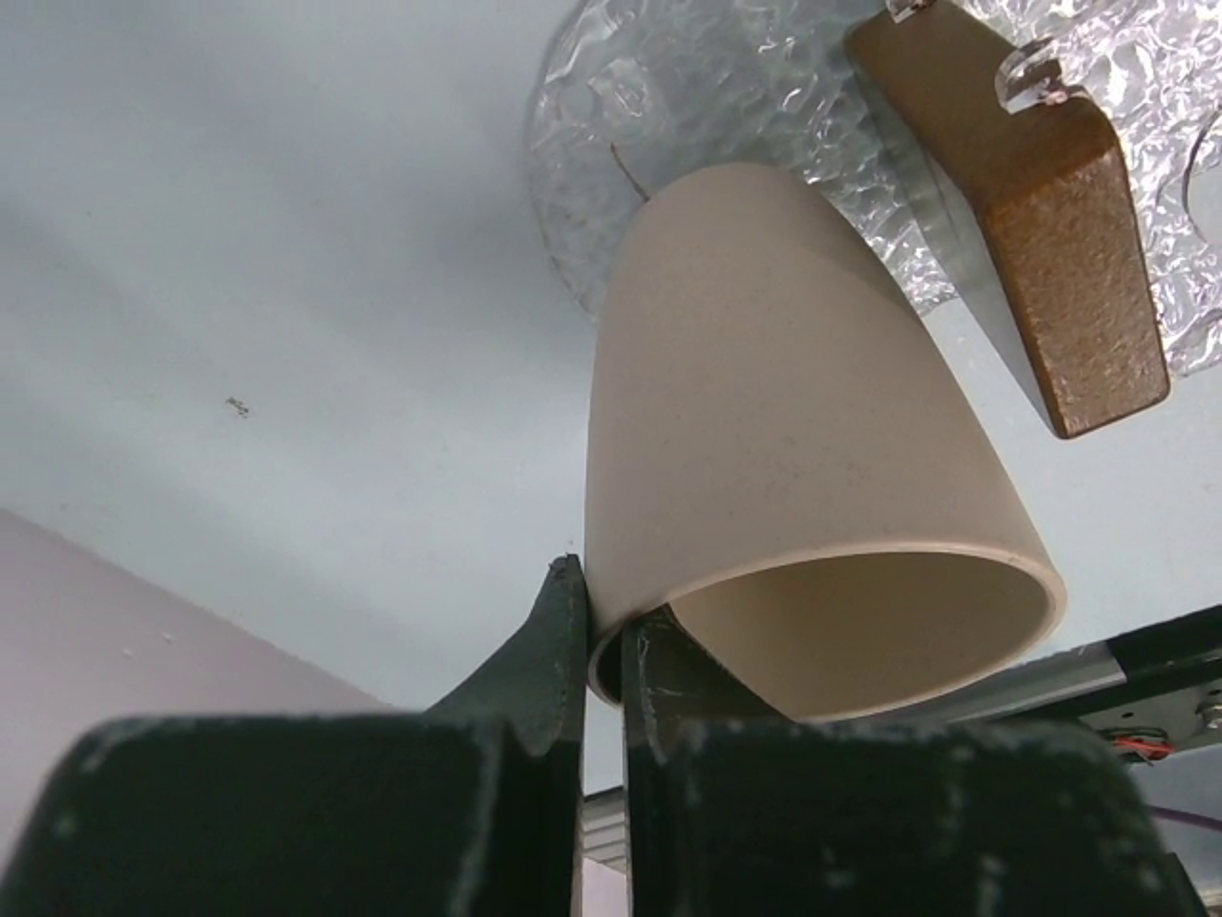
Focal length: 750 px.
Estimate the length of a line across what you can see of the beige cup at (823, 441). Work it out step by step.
Real size ≈ 6.4 cm
Edges: (590, 441), (988, 441)
Apparent size = 988 − 590 = 398 px
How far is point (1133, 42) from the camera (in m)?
0.117
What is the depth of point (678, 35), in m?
0.158
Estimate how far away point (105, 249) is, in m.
0.187
